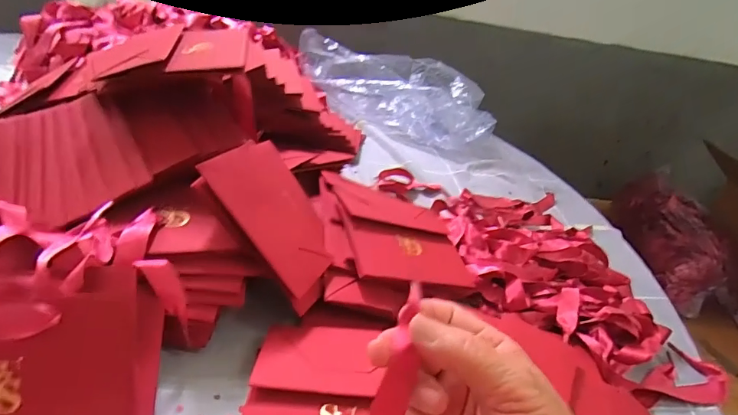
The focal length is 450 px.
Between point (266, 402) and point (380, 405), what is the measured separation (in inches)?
6.13

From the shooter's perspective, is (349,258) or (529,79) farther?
(529,79)

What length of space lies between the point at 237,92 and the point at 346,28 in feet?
3.654

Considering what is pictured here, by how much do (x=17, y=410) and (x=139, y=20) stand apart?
2.353 feet

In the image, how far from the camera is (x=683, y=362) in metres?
0.487

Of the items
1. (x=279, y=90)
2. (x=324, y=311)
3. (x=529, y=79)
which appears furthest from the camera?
(x=529, y=79)

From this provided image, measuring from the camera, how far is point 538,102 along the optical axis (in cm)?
136.3

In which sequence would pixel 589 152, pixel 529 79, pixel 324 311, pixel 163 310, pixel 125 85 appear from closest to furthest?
1. pixel 163 310
2. pixel 324 311
3. pixel 125 85
4. pixel 529 79
5. pixel 589 152

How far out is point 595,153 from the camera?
1.685 metres

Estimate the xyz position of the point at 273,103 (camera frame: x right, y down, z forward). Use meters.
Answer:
(-0.138, -0.150, 0.649)

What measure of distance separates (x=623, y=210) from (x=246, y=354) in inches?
54.95

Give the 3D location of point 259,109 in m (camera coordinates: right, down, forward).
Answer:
(-0.156, -0.138, 0.637)

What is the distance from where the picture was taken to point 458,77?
0.958 metres

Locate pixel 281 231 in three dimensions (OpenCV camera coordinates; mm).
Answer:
(-82, 23, 423)

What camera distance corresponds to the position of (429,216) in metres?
0.570

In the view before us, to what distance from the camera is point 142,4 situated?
2.672ft

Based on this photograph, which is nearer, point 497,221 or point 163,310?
point 163,310

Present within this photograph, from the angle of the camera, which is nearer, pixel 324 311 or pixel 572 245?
pixel 324 311

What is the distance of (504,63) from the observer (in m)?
1.387

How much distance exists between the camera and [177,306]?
0.359 m

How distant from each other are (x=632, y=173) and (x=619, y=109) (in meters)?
0.248

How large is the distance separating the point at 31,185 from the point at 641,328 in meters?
0.605

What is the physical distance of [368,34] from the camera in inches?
59.70
